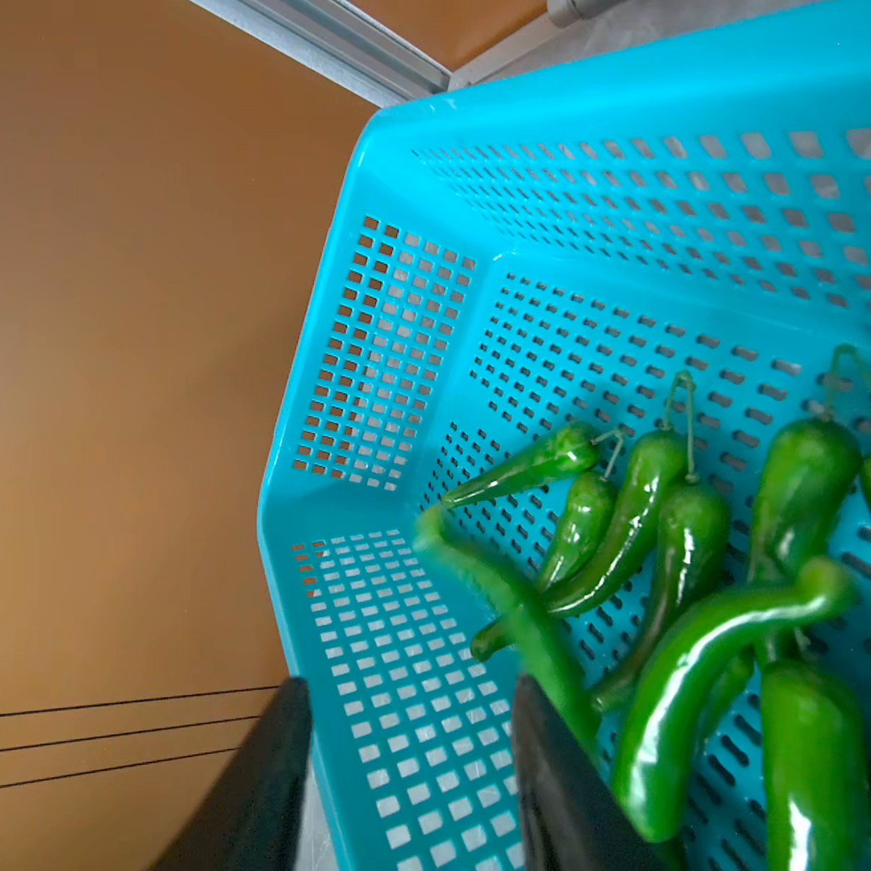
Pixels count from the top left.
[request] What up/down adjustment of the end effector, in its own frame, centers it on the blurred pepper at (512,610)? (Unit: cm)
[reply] Down: 7.7 centimetres.
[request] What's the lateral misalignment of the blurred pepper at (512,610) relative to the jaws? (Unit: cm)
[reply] Right: 4.5 centimetres.
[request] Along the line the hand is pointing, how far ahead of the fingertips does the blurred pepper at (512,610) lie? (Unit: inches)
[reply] About 3.8 inches.
